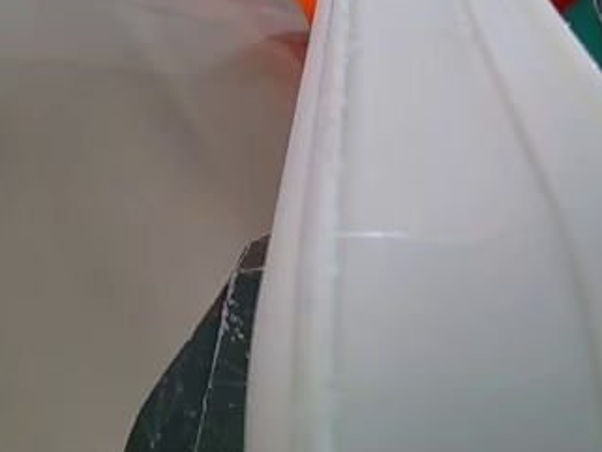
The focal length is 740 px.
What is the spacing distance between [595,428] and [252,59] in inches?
13.10

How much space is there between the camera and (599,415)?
0.066 m

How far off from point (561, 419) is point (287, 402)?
0.082 feet

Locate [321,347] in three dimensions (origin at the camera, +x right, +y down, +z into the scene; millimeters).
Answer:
(2, 12, 71)

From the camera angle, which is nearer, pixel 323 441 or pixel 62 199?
pixel 323 441

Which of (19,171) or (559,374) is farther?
(19,171)

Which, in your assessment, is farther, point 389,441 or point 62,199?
point 62,199

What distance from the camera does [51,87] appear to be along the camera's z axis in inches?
10.00

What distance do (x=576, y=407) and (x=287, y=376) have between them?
27 mm

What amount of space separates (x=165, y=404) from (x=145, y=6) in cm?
28.3

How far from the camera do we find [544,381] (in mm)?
68

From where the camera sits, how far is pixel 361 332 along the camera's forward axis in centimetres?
7.1

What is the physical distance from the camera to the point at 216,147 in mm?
311

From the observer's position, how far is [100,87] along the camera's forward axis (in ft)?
0.899

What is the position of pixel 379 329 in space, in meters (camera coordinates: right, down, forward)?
(0.008, 0.010, 0.072)

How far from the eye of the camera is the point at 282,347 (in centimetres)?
7.3

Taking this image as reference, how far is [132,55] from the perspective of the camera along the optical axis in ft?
0.986
